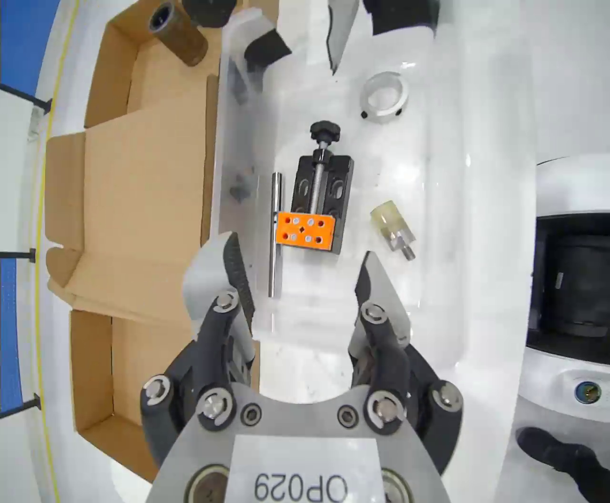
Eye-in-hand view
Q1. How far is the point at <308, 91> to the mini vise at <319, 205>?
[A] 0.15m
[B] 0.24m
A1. A

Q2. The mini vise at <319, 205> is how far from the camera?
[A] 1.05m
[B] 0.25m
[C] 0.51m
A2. B

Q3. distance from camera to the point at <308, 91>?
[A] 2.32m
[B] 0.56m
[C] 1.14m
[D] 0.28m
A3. D

